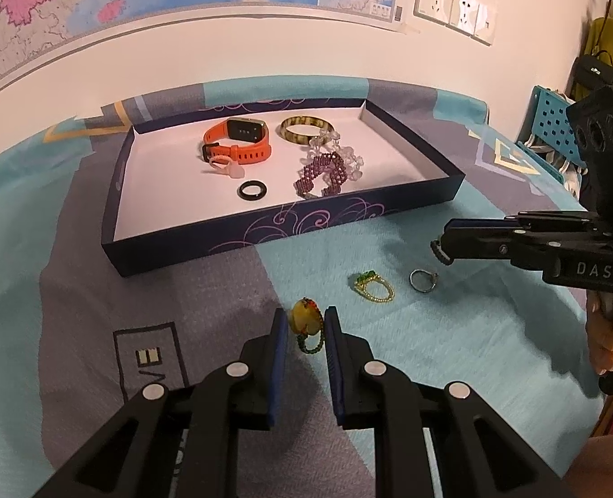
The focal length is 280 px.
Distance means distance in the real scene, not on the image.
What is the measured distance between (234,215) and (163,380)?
0.101 m

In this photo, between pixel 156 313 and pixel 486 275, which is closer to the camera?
pixel 156 313

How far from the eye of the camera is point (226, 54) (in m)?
0.289

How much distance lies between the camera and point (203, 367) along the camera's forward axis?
0.126 m

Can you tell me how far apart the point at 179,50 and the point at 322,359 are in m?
0.374

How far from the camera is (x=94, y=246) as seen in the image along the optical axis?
6.46 inches

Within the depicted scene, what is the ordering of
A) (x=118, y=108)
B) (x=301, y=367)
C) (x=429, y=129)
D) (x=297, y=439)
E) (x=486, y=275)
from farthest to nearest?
1. (x=429, y=129)
2. (x=118, y=108)
3. (x=486, y=275)
4. (x=301, y=367)
5. (x=297, y=439)

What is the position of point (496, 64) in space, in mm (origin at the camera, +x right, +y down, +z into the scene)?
(460, -441, 433)

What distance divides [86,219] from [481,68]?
74.5 centimetres

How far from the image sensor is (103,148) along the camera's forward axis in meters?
0.280

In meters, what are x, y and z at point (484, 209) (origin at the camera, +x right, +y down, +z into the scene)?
(0.186, -0.041, 0.245)

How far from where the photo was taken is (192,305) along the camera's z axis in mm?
149

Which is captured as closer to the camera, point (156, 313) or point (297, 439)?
point (297, 439)

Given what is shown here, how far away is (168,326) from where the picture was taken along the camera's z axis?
0.137 metres

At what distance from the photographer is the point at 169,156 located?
24.5 cm

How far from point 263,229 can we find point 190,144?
16.3 cm

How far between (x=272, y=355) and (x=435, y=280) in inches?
5.42

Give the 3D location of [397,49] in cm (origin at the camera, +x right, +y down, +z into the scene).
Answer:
(15.7, -33.9, 36.3)

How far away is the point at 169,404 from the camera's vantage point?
0.063 m

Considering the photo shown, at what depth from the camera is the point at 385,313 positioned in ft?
0.521

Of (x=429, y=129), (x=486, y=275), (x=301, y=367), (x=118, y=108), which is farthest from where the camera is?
(x=429, y=129)

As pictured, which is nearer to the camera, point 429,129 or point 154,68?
point 154,68

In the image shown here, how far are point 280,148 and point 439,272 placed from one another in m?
0.190
